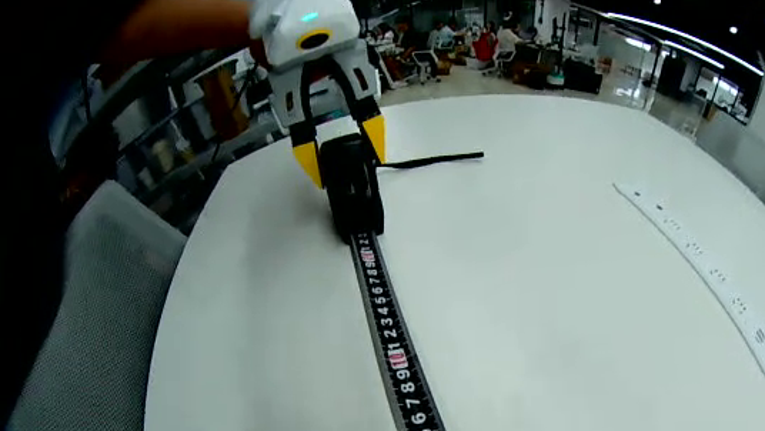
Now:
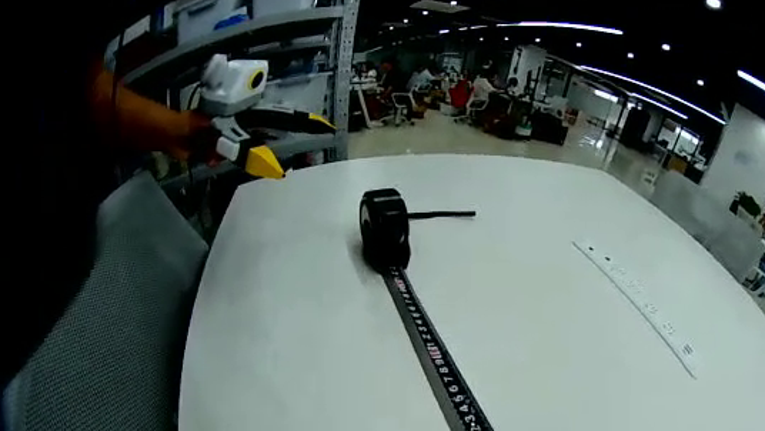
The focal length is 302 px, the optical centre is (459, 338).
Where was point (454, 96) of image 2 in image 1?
[478, 49]
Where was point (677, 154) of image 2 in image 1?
[717, 105]
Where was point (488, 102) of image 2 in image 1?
[516, 52]
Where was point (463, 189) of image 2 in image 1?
[478, 132]
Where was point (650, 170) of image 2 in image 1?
[690, 120]
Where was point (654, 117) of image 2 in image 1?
[690, 66]
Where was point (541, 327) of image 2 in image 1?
[568, 305]
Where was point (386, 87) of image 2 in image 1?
[405, 48]
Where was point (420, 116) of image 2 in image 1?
[445, 72]
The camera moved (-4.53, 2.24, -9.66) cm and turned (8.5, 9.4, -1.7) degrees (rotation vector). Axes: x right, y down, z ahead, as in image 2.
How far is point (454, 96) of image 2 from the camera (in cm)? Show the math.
In image 1: (478, 49)
Lens distortion: too large to triangulate
Depth by eye ≈ 384.2 cm
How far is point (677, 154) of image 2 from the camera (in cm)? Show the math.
In image 1: (717, 105)
Lens distortion: too large to triangulate
Depth by eye ≈ 371.0 cm
